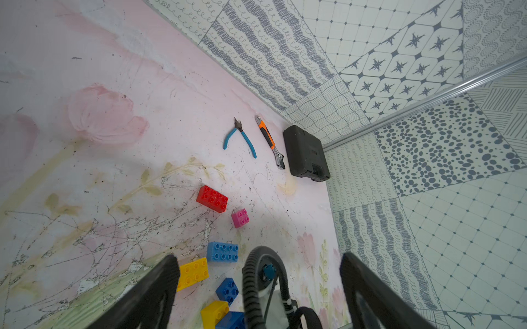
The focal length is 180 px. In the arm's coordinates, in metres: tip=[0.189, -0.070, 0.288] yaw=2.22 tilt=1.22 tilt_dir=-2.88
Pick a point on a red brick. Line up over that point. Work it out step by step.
Red brick: pixel (212, 199)
Spot straight below the gripper: (118, 280)
Gap right in the image ~ 0.116 m
Gap up in the image ~ 0.139 m
Image right, in the arm's axes = (cos(yaw), sin(yaw)) = (cos(2.22), sin(2.22)) = (-0.605, 0.797)
Image up, in the arm's axes = (-sin(yaw), cos(yaw)) = (-0.797, -0.605)
Move = gap right * image right + gap up * image up = 0.116 * (-0.605, 0.797) + 0.139 * (-0.797, -0.605) = (-0.181, 0.008) m
Goal = tip + move = (0.189, -0.070) + (-0.181, 0.008) = (0.008, -0.062) m
Length of the move = sqrt((-0.181)**2 + 0.008**2) = 0.181 m
Already lined up (within 0.02 m)? 0.181 >= 0.02, so no
